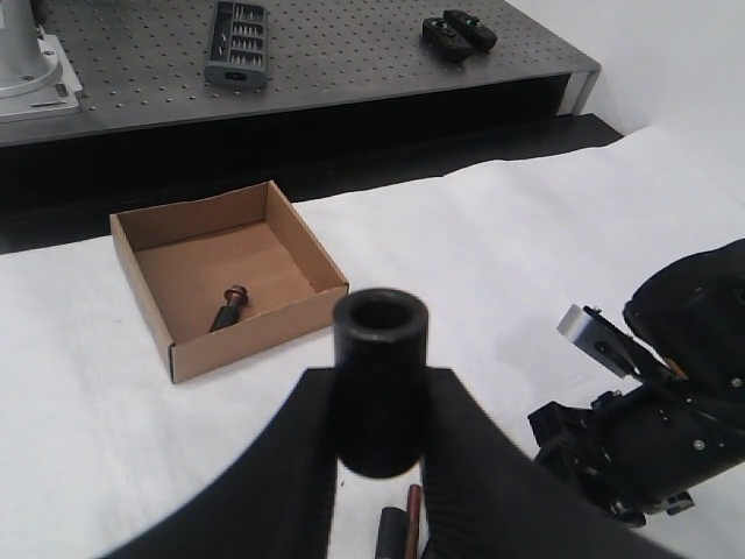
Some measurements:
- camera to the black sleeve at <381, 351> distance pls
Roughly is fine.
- 4 inches.
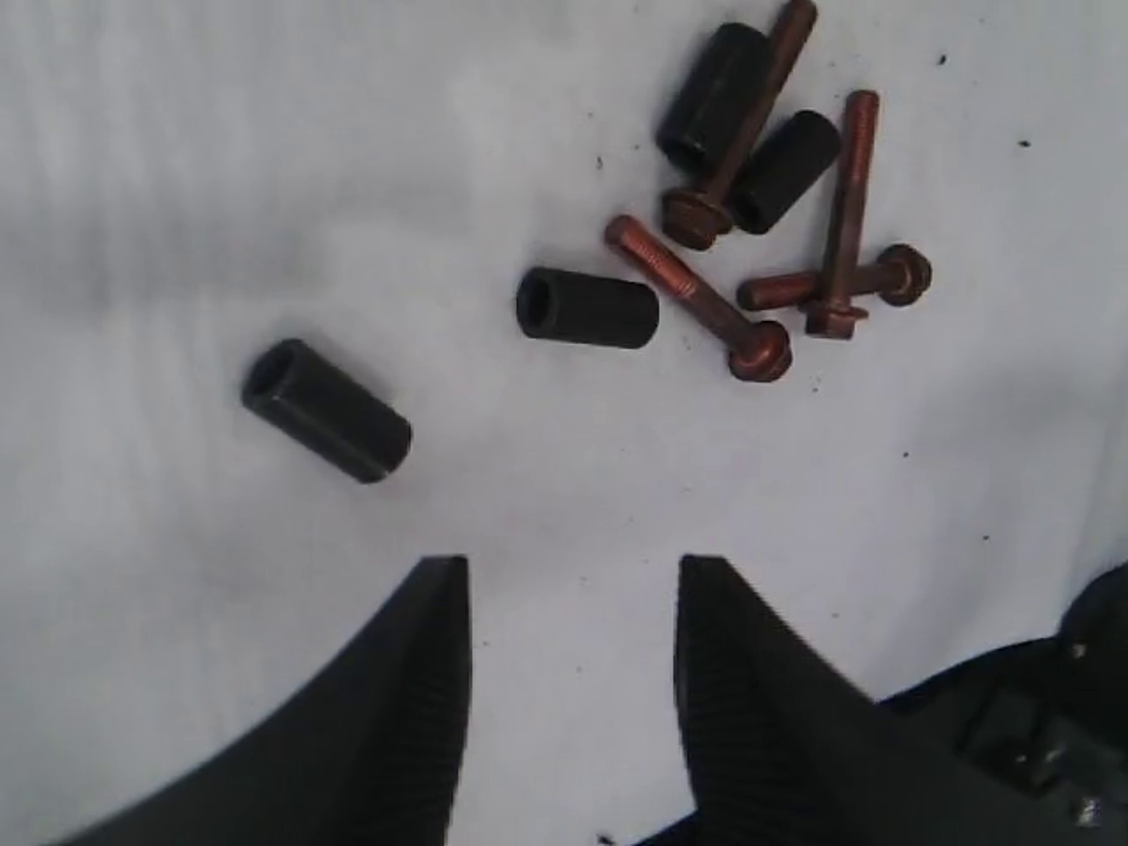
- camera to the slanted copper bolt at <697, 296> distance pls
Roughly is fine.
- 9 inches.
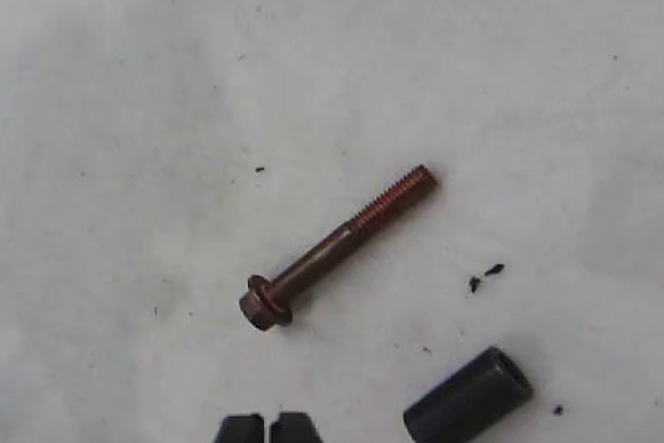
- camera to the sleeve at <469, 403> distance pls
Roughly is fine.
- 8 inches.
